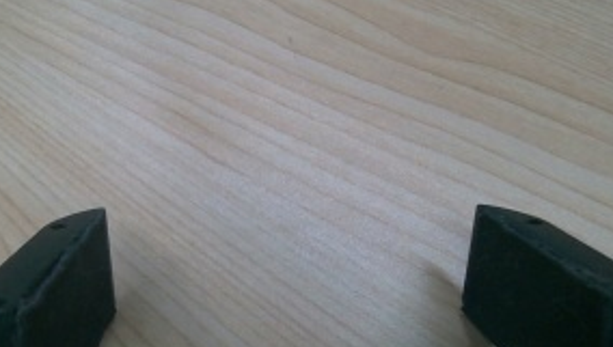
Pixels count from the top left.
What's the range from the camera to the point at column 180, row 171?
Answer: approximately 11.7 cm
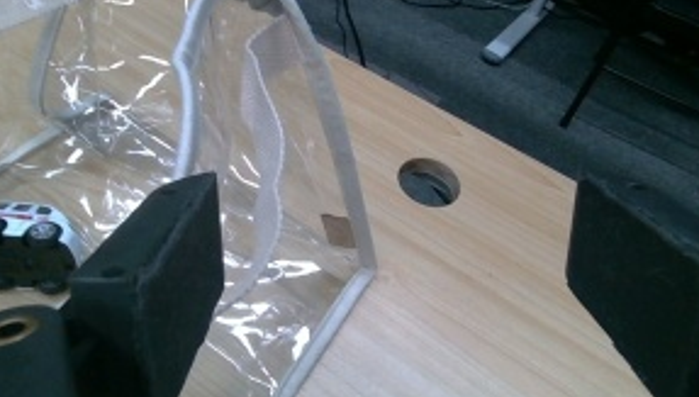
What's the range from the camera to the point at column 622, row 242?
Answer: approximately 8.5 cm
